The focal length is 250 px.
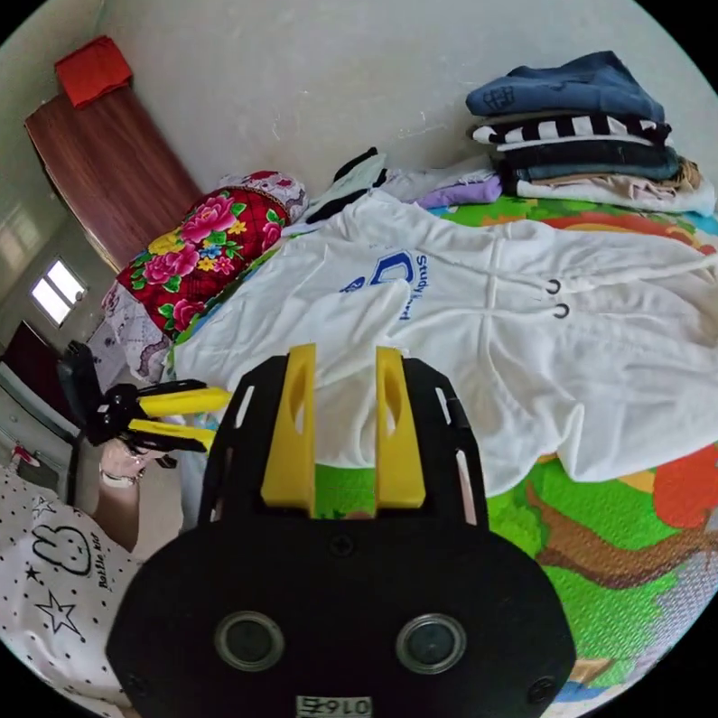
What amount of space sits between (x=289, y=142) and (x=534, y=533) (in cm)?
130.5

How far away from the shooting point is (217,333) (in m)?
0.557

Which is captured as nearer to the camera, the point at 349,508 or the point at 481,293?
the point at 349,508

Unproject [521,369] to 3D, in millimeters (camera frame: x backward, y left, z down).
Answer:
(-172, -123, 9)

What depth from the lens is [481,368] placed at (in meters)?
0.205

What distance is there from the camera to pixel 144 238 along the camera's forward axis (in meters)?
1.037

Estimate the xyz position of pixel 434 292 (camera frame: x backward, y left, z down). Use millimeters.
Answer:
(-311, -97, -84)

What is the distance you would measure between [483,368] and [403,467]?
166 mm

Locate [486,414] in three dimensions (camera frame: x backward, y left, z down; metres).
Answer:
(-0.164, -0.089, 0.039)

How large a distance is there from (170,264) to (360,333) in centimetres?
88.1

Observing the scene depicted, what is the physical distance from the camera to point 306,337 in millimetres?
387

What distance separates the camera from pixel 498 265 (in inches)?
10.31

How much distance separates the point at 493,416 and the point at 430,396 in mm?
97

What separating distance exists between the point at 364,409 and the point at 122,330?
3.142 feet

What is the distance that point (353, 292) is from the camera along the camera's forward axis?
1.341ft

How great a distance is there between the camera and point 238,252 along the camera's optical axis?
2.669 feet

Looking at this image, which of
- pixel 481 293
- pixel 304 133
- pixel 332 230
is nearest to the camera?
pixel 481 293

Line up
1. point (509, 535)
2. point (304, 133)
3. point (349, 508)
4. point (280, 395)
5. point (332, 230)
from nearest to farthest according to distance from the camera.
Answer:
point (280, 395) < point (509, 535) < point (349, 508) < point (332, 230) < point (304, 133)

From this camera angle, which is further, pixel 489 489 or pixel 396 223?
pixel 396 223

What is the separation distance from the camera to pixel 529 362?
0.192 m

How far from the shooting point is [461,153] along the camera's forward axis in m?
0.636

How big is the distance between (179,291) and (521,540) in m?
0.973

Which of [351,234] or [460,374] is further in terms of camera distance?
[351,234]
